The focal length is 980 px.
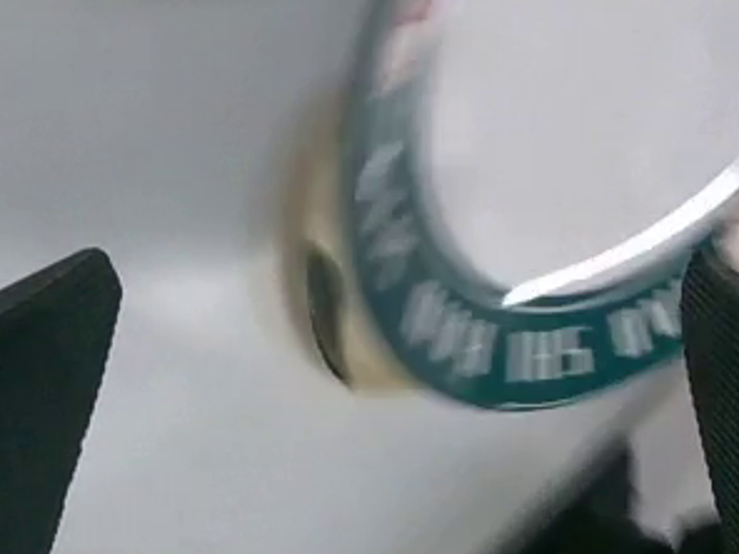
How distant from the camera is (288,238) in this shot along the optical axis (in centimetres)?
43.1

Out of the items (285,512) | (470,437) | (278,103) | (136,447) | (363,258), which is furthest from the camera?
(470,437)

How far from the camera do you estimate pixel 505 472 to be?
0.626 metres

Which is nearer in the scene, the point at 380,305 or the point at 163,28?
the point at 380,305

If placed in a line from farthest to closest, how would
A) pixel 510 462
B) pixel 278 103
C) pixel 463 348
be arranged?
pixel 510 462, pixel 278 103, pixel 463 348

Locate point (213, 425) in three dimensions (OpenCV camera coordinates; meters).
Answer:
(-0.063, 0.060, 0.418)

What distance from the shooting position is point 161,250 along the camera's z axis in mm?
379

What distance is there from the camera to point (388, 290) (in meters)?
0.186

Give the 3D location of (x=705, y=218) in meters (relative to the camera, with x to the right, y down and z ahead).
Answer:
(0.091, -0.016, 0.261)

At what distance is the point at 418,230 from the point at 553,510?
1.712ft

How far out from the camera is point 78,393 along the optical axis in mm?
137

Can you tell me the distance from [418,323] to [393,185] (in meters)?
0.034

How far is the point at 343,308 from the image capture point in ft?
1.517

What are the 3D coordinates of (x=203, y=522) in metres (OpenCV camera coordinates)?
(-0.067, 0.100, 0.423)

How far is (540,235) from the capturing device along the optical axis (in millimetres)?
221

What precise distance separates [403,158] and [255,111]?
24.0 centimetres

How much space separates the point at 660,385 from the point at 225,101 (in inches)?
21.22

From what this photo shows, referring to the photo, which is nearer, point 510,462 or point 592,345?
point 592,345

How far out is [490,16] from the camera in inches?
6.99

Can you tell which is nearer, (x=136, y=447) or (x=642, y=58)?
(x=642, y=58)

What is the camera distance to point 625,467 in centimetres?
75.6

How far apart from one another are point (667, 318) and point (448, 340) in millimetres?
82

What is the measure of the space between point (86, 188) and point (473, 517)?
34.8 cm
